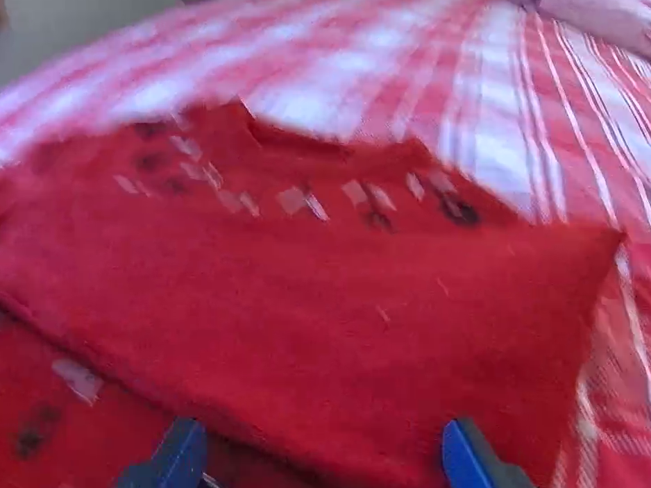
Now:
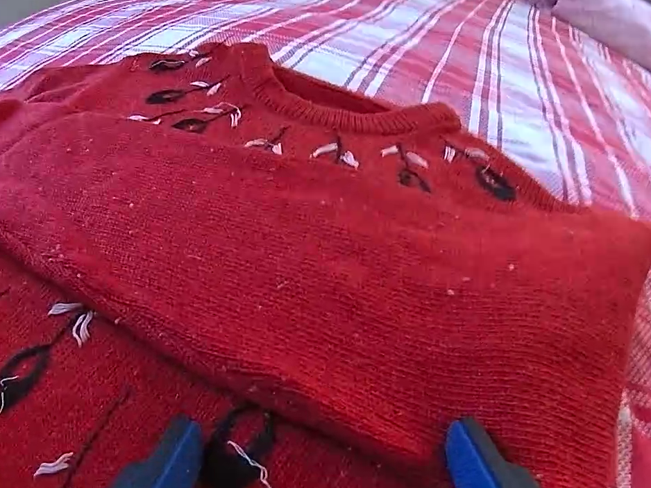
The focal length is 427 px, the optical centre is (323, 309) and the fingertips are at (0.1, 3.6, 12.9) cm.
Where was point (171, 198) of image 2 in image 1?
[157, 262]
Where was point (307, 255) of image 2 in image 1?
[273, 303]
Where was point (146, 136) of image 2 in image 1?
[134, 206]
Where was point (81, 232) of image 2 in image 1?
[81, 299]
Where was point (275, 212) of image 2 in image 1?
[247, 267]
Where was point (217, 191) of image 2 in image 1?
[197, 252]
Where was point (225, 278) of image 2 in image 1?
[203, 331]
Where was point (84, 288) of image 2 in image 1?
[86, 349]
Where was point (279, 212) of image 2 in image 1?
[250, 267]
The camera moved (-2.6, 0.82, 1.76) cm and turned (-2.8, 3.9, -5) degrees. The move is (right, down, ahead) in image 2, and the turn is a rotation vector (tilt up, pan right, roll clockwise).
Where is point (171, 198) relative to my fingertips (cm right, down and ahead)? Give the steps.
Same point in image 1: (157, 262)
Lens distortion: significant, but it mostly cancels in the depth
Corrected for the turn = (157, 262) rotated by (2.8, -3.9, 5) degrees = (127, 223)
Parallax in x = 127 - 171 = -44 px
Pixels from centre = 127 - 323 = -196 px
Depth = (focal length × move right - pixels from centre × move ahead) / parallax = (427 × (-2.6) - (-196) × 1.76) / (-44) = (-1110.2 - (-344.96)) / (-44) = -765.24 / (-44) = 17.4 cm
Right of the camera ≈ -6.6 cm
Down from the camera ≈ -4.9 cm
Offset = (right, down, depth) - fingertips = (-6.6, -4.9, 17.4) - (0.1, 3.6, 12.9) = (-6.7, -8.5, 4.5) cm
Between the fingers? no
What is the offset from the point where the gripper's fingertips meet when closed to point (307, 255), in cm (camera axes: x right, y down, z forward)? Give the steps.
Same point in image 1: (273, 303)
Lens distortion: small
Corrected for the turn = (273, 303) rotated by (2.8, -3.9, 5) degrees = (245, 276)
Parallax in x = 245 - 307 = -62 px
Pixels from centre = 245 - 323 = -78 px
Depth = (focal length × move right - pixels from centre × move ahead) / parallax = (427 × (-2.6) - (-78) × 1.76) / (-62) = (-1110.2 - (-137.28)) / (-62) = -972.92 / (-62) = 15.7 cm
Right of the camera = (x - centre x) × depth / focal length = (307 - 323) × 15.7 / 427 = -0.6 cm
Down from the camera = (y - centre y) × depth / focal length = (255 - 309) × 15.7 / 427 = -2.0 cm
Offset = (right, down, depth) - fingertips = (-0.6, -2.0, 15.7) - (0.1, 3.6, 12.9) = (-0.7, -5.6, 2.8) cm
Between the fingers? no
